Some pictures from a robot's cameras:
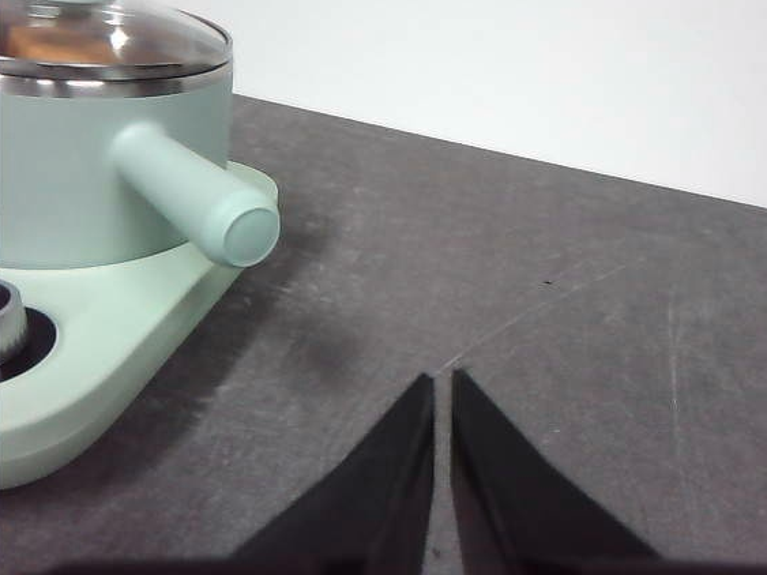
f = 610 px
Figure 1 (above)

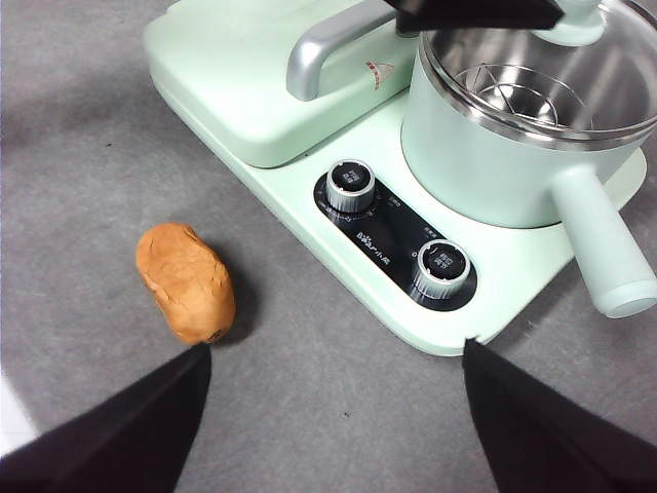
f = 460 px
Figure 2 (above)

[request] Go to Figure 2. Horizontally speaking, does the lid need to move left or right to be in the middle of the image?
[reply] Left
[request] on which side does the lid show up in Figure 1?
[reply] Left
